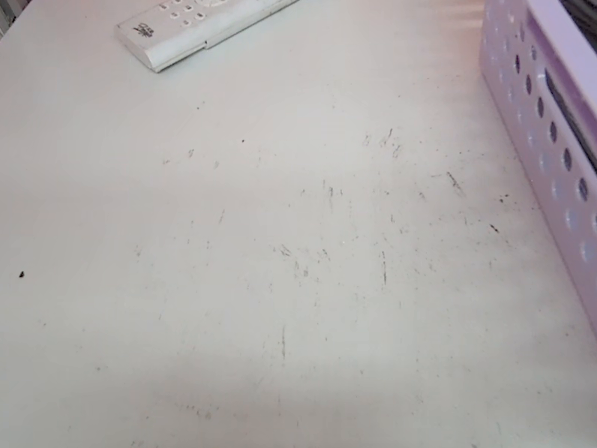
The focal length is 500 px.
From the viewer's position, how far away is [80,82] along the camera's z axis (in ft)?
1.089

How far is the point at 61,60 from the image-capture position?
0.352 m

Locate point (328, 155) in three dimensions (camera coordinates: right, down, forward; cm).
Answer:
(1.6, -3.3, 26.0)

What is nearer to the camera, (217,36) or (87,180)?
(87,180)

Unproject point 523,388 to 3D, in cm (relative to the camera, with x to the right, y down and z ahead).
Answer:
(7.9, 5.4, 17.4)

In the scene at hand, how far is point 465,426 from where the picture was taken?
0.554 feet

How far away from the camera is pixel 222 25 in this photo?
33.5cm

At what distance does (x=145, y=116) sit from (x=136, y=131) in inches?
0.51

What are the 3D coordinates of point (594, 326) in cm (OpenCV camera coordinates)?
(10.9, 3.5, 18.0)

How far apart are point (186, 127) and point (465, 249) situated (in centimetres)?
16.7

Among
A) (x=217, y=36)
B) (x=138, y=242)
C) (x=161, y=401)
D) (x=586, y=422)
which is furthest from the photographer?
(x=217, y=36)

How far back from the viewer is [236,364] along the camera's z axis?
0.640ft

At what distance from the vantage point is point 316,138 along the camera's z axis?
0.882ft

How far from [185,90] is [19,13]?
0.755 feet

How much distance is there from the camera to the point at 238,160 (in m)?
0.267

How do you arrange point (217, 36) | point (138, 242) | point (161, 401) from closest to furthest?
point (161, 401)
point (138, 242)
point (217, 36)

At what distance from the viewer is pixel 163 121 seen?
297 millimetres

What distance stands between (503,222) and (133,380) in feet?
0.544

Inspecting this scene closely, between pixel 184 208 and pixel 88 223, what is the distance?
4.7 cm

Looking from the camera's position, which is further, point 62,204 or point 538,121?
point 62,204

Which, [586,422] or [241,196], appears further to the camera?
[241,196]

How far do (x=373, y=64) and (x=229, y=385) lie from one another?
200 mm

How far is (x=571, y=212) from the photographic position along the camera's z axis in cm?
18.7
